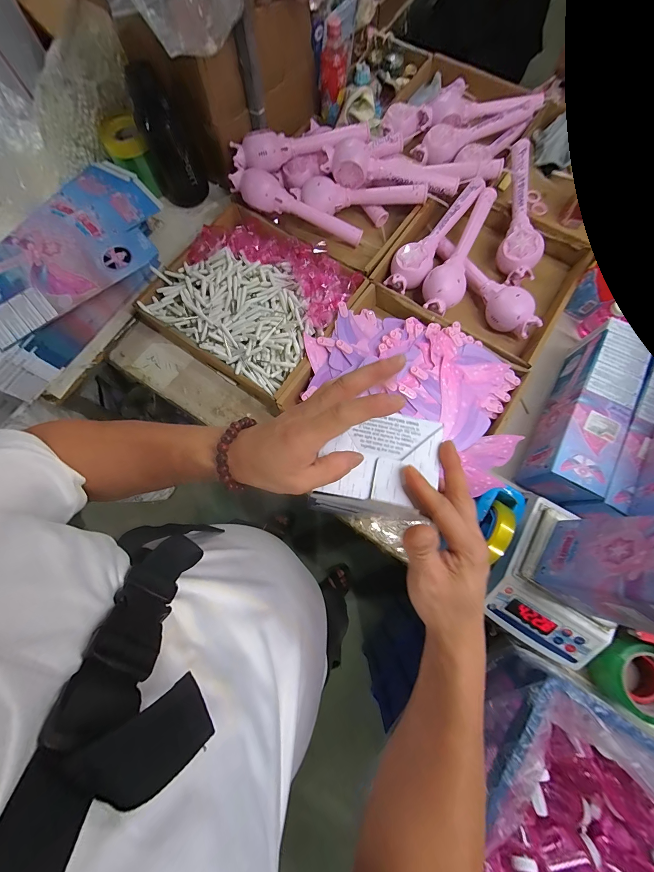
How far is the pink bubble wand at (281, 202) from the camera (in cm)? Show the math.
Edge pixels: (229, 175), (360, 241)
Actual size ~ 33.3 cm
Size in pixels = sqrt((360 - 229)**2 + (241 - 175)**2) = 147 px
Focal length ~ 300 px
Depth = focal length * actual size / size in pixels = 300 * 33.3 / 147 = 68.0 cm
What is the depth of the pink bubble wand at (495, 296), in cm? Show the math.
Edge pixels: (437, 253), (542, 322)
Actual size ~ 26.9 cm
Size in pixels = sqrt((542 - 437)**2 + (322 - 253)**2) = 126 px
Depth = focal length * actual size / size in pixels = 300 * 26.9 / 126 = 64.0 cm
